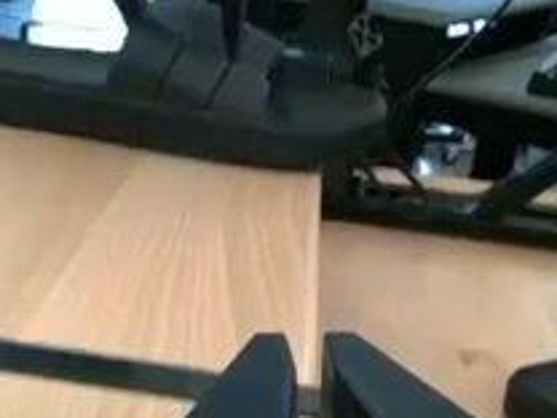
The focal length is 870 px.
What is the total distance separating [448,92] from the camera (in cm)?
109.1

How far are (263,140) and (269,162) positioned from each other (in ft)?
0.04

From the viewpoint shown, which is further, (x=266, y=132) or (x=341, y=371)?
(x=266, y=132)

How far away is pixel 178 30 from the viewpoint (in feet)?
1.45

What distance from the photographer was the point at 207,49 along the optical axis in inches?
17.34

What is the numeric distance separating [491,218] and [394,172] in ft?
0.42

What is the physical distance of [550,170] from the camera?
792 mm

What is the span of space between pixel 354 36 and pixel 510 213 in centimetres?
22.8

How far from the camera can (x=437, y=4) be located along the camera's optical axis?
120.0cm

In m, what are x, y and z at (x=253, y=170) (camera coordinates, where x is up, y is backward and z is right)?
(0.020, -0.440, -0.014)

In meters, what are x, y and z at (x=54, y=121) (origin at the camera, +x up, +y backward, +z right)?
(0.045, -0.447, -0.118)

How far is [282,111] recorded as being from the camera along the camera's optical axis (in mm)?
444

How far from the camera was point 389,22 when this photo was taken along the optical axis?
1144 millimetres

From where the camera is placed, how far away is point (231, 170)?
435mm

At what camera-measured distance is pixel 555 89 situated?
3.489 feet

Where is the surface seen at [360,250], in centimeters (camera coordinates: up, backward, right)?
(-3.6, -75.1, 6.8)

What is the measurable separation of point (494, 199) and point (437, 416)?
749 millimetres

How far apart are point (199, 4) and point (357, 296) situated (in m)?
0.29
